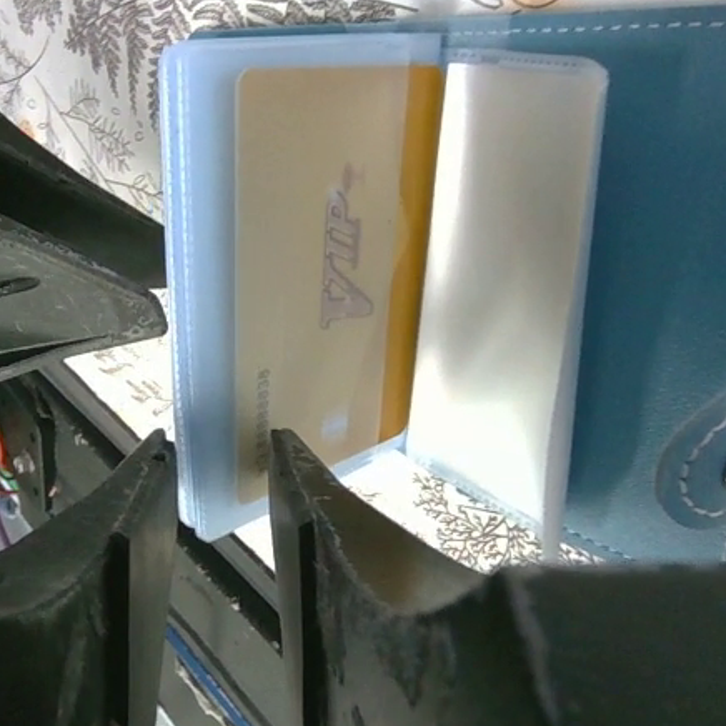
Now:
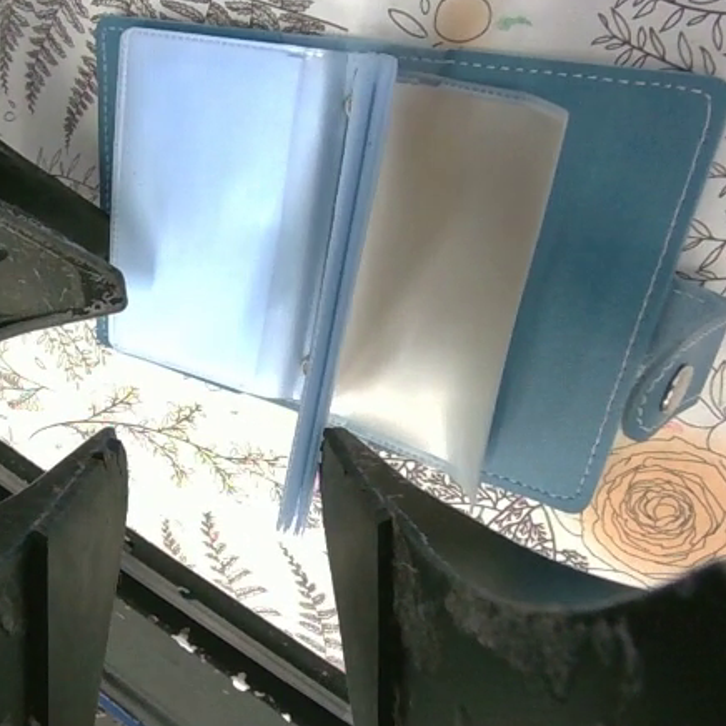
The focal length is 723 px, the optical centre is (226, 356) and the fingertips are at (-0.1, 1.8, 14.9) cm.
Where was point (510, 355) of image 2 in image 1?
[592, 391]
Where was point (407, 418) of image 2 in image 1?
[479, 462]
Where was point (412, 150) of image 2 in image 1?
[471, 143]
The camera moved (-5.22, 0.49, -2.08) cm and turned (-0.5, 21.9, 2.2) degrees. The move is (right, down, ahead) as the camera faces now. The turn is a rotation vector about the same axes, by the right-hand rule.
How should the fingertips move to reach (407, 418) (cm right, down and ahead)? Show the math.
Same point in image 1: (479, 462)
Lens distortion: small
Without the rotation = (479, 462) rotated by (0.5, -21.9, -2.2) degrees = (196, 446)
Disparity in x = 196 - 407 = -211 px
Pixels from centre = 196 - 226 = -30 px
Depth = (focal length × move right - pixels from centre × move ahead) / disparity = (723 × (-5.22) - (-30) × (-2.08)) / (-211) = (-3774.06 - 62.4) / (-211) = -3836.46 / (-211) = 18.2 cm
Right of the camera = (x - centre x) × depth / focal length = (407 - 226) × 18.2 / 723 = 4.6 cm
Down from the camera = (y - centre y) × depth / focal length = (418 - 356) × 18.2 / 723 = 1.6 cm
Offset = (right, down, depth) - fingertips = (4.6, 1.6, 18.2) - (-0.1, 1.8, 14.9) = (4.7, -0.2, 3.3) cm
Would the fingertips close on that exact spot? no
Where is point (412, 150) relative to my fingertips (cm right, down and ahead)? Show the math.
Same point in image 1: (471, 143)
Lens distortion: small
Without the rotation = (471, 143) rotated by (0.5, -21.9, -2.2) degrees = (178, 143)
Disparity in x = 178 - 412 = -234 px
Pixels from centre = 178 - 226 = -48 px
Depth = (focal length × move right - pixels from centre × move ahead) / disparity = (723 × (-5.22) - (-48) × (-2.08)) / (-234) = (-3774.06 - 99.84) / (-234) = -3873.9 / (-234) = 16.6 cm
Right of the camera = (x - centre x) × depth / focal length = (412 - 226) × 16.6 / 723 = 4.3 cm
Down from the camera = (y - centre y) × depth / focal length = (150 - 356) × 16.6 / 723 = -4.7 cm
Offset = (right, down, depth) - fingertips = (4.3, -4.7, 16.6) - (-0.1, 1.8, 14.9) = (4.4, -6.5, 1.7) cm
Would the fingertips close on that exact spot? no
